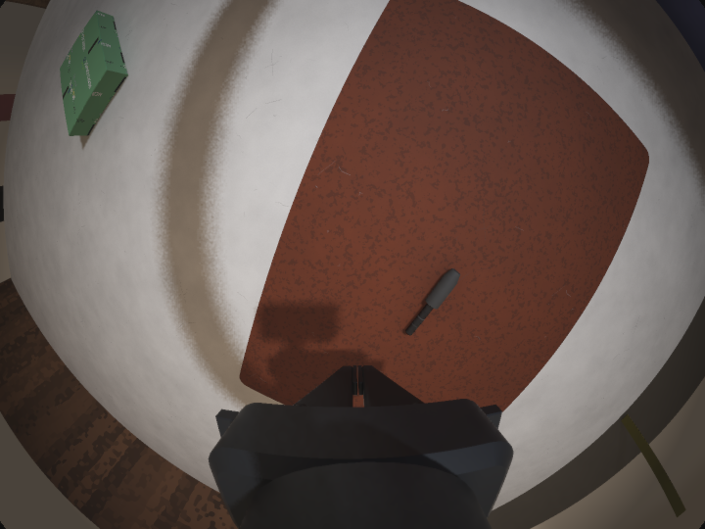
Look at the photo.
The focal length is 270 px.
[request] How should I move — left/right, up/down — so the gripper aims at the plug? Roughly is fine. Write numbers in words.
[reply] Right: six centimetres, up: three centimetres
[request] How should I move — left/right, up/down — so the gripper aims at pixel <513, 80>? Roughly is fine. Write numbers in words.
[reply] Right: eleven centimetres, up: eighteen centimetres
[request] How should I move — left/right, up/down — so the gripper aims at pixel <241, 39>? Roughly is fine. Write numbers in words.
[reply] Left: nine centimetres, up: twenty-three centimetres
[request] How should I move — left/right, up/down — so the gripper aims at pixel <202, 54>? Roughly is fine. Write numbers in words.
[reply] Left: thirteen centimetres, up: twenty-three centimetres
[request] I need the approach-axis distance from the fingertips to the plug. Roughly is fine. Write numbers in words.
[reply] Five centimetres
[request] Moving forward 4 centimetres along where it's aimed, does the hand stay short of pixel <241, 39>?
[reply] No
